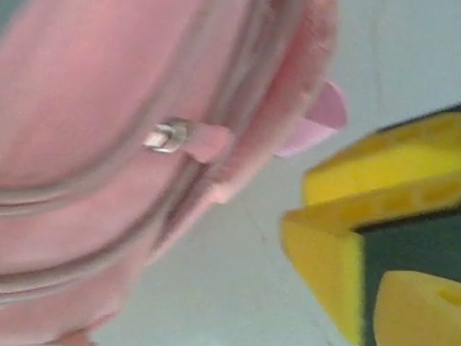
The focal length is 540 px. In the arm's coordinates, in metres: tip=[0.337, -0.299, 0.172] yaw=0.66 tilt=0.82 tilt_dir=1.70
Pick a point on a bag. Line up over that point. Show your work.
Bag: pixel (145, 43)
Spot straight below the gripper: (50, 272)
Offset right in the picture ≈ 0.019 m
Offset up in the picture ≈ 0.065 m
Picture right, in the arm's axes = (cos(yaw), sin(yaw)) = (cos(0.66), sin(0.66)) = (0.790, 0.613)
Picture up, in the arm's axes = (-sin(yaw), cos(yaw)) = (-0.613, 0.790)
Move = offset right · picture right + offset up · picture up = 0.019 · (0.790, 0.613) + 0.065 · (-0.613, 0.790) = (-0.025, 0.063) m
New position = tip + move = (0.337, -0.299) + (-0.025, 0.063) = (0.312, -0.236) m
Length of the move = √((-0.025)² + 0.063²) = 0.068 m
Lined up before moving (within 0.02 m)? 0.068 ≥ 0.02, so no
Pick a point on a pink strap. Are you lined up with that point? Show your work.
Pink strap: pixel (324, 118)
Spot straight below the gripper: (50, 272)
Offset right in the picture ≈ 0.172 m
Offset up in the picture ≈ 0.072 m
Picture right, in the arm's axes = (cos(yaw), sin(yaw)) = (cos(0.66), sin(0.66)) = (0.790, 0.613)
Picture up, in the arm's axes = (-sin(yaw), cos(yaw)) = (-0.613, 0.790)
Move = offset right · picture right + offset up · picture up = 0.172 · (0.790, 0.613) + 0.072 · (-0.613, 0.790) = (0.092, 0.162) m
New position = tip + move = (0.337, -0.299) + (0.092, 0.162) = (0.429, -0.137) m
Length of the move = √(0.092² + 0.162²) = 0.186 m
Lined up (within 0.02 m)? 0.186 ≥ 0.02, so no
